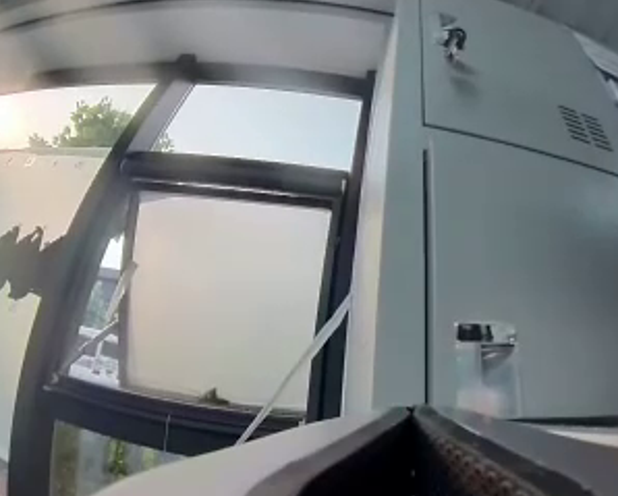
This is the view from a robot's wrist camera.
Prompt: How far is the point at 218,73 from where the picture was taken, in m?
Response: About 1.557 metres from the camera.

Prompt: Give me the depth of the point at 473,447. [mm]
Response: I'd say 65 millimetres.

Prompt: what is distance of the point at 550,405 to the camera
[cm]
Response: 13.9 centimetres, roughly.

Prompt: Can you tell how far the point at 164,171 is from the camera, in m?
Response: The point at 164,171 sits about 1.206 metres away.

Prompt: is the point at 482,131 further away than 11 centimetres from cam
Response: Yep.

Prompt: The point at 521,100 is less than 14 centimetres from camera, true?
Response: Nope.

